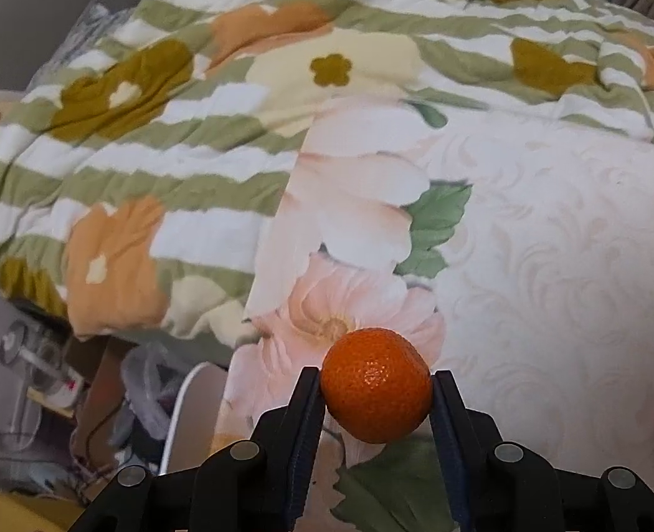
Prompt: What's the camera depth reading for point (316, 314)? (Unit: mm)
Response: 179

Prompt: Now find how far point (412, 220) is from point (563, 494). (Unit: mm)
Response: 157

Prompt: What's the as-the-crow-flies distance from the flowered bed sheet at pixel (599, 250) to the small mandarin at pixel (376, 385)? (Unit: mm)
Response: 156

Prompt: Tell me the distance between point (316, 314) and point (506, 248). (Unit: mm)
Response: 101

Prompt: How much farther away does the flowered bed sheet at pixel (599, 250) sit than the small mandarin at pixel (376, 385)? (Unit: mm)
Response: 71

